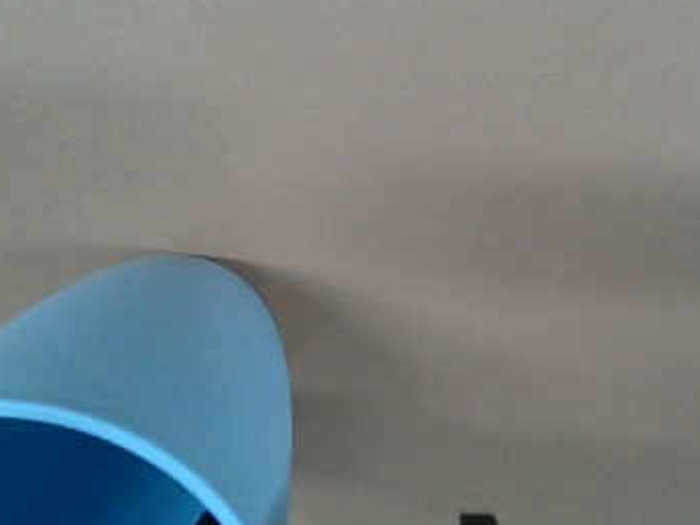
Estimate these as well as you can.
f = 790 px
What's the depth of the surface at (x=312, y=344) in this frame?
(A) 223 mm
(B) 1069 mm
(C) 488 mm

A

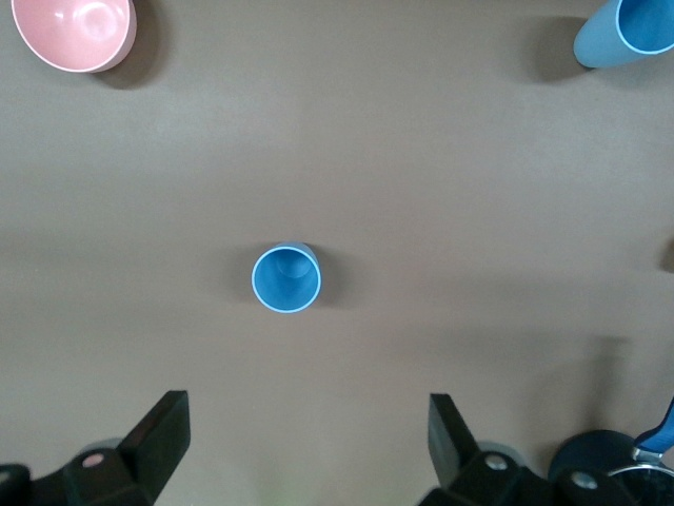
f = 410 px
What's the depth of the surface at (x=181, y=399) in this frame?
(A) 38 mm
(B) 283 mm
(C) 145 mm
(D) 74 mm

C

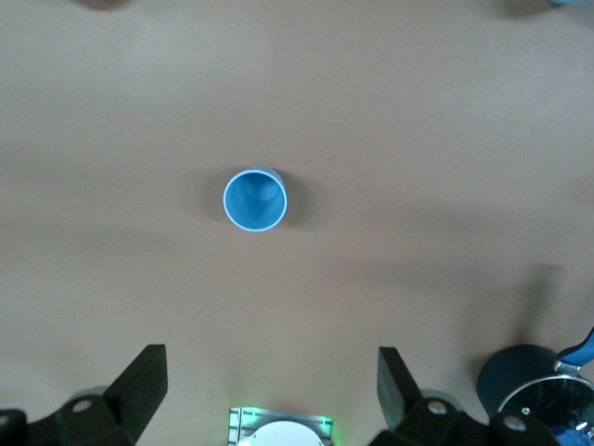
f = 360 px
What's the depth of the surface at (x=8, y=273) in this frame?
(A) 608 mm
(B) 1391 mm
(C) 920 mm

A

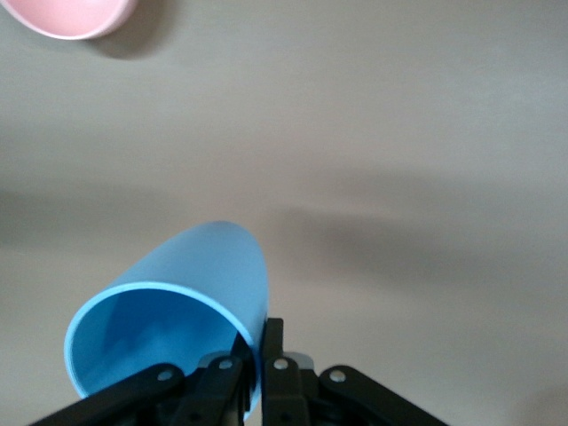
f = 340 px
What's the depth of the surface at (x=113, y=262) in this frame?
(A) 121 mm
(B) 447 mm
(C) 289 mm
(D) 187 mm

B

